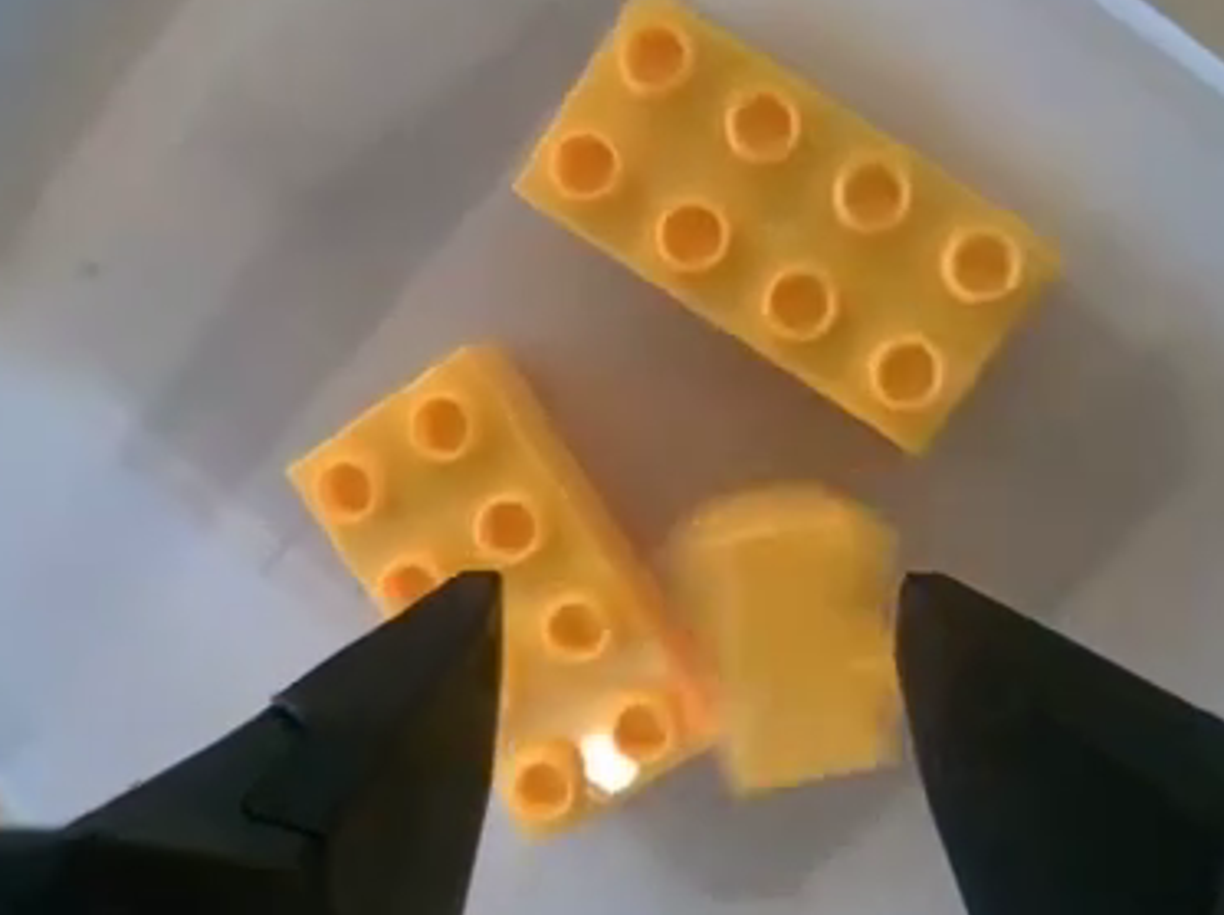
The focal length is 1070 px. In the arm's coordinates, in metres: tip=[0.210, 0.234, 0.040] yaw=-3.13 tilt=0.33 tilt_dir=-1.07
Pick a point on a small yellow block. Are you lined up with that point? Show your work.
Small yellow block: at (785, 647)
Where the gripper would land: (727, 599)
Gap right in the picture: about 0.007 m
Gap up in the picture: about -0.005 m
Picture right, in the arm's axes = (cos(yaw), sin(yaw)) = (cos(-3.13), sin(-3.13)) = (-1.000, -0.012)
Picture up, in the arm's axes = (-sin(yaw), cos(yaw)) = (0.012, -1.000)
Move = gap right * picture right + gap up * picture up = 0.007 * (-1.000, -0.012) + (-0.005) * (0.012, -1.000) = (-0.007, 0.005) m
Target = tip + move = (0.210, 0.234) + (-0.007, 0.005) = (0.203, 0.239) m
Distance to move = sqrt((-0.007)^2 + 0.005^2) = 0.009 m
Lined up (within 0.02 m)? 0.009 < 0.02, so yes
